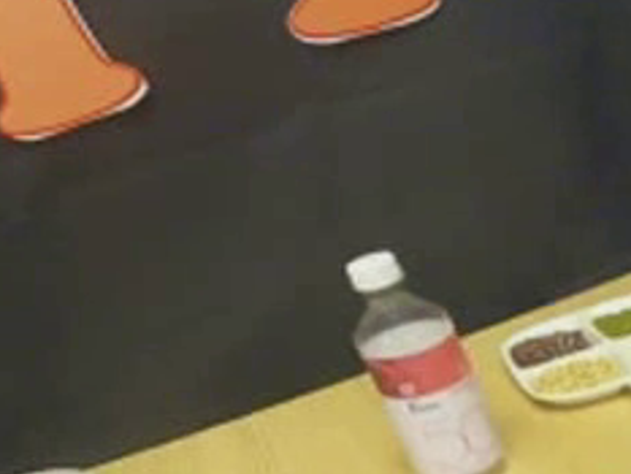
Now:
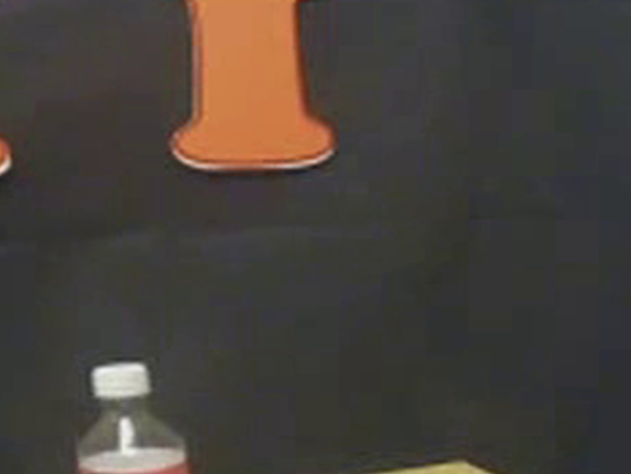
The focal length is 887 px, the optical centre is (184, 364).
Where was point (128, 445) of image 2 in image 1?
[395, 324]
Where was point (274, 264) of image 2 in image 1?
[441, 106]
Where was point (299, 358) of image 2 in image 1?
[492, 188]
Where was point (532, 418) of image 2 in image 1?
out of view
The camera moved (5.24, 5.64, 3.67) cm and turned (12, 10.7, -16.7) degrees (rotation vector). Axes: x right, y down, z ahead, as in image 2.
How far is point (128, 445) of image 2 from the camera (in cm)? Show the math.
Same point in image 1: (395, 324)
Lens distortion: too large to triangulate
Depth ≈ 46.9 cm
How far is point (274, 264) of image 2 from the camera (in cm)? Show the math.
Same point in image 1: (441, 106)
Lens distortion: too large to triangulate
Depth ≈ 81.4 cm
